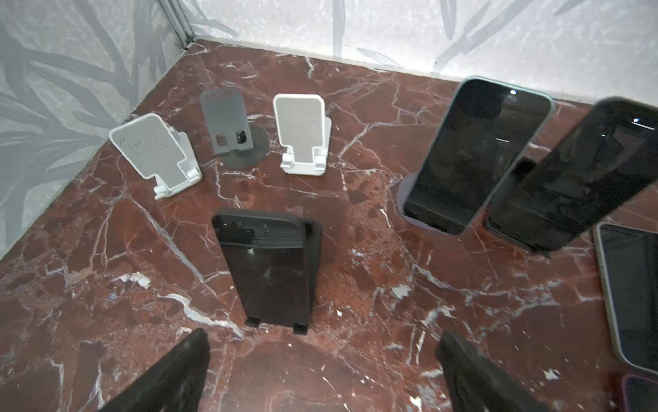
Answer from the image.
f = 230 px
the phone seen at (271, 275) distance from viewpoint	20.1 centimetres
dist the black stand seen at (316, 256) to the phone seen at (271, 275)	10.1 centimetres
point (533, 303) depth estimate	26.2 centimetres
greater camera distance (point (539, 47), the tabletop seen at (106, 285))	point (539, 47)
real distance the tabletop seen at (106, 285) to point (211, 31)	55.8 centimetres
depth reading for the black stand seen at (316, 256)	29.5 centimetres
